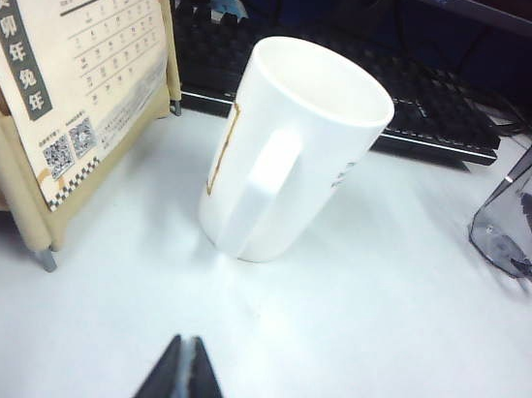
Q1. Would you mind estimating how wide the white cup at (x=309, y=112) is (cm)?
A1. 6.6

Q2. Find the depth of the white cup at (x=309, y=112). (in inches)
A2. 7.7

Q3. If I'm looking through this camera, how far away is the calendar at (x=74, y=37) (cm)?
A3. 23.1

